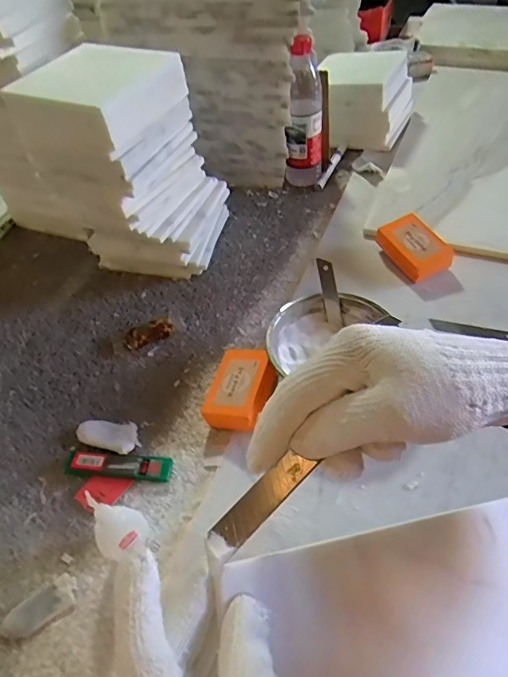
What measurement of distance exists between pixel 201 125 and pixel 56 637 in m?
0.747

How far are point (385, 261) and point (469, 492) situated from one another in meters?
0.348

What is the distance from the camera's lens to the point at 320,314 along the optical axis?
57.4 cm

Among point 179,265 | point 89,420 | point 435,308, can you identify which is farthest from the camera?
point 179,265

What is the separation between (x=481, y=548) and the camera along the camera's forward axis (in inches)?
14.22

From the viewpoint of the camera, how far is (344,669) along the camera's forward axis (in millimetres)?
266

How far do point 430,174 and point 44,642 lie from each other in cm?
81.2

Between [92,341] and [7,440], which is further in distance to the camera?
[92,341]

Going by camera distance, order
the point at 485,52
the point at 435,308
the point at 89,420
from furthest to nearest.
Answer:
the point at 485,52
the point at 435,308
the point at 89,420

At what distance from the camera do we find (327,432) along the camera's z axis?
24.4 centimetres

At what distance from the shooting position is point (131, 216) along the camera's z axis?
1.958 ft

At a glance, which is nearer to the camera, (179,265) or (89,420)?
(89,420)

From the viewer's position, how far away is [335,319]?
22.65 inches

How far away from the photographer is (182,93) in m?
0.606

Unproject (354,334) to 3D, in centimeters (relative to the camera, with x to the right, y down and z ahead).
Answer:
(5.3, -0.2, 24.5)

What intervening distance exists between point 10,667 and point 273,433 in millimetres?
346

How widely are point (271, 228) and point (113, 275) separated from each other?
0.265 m

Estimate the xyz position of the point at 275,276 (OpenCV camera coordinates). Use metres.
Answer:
(0.031, -0.091, 0.692)

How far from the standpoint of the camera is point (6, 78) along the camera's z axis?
2.029 feet

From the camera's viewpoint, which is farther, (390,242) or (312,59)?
(312,59)

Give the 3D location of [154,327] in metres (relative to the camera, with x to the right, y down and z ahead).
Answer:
(-0.132, -0.015, 0.621)

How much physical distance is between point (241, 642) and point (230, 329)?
439 mm

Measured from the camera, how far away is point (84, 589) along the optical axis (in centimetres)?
43.2
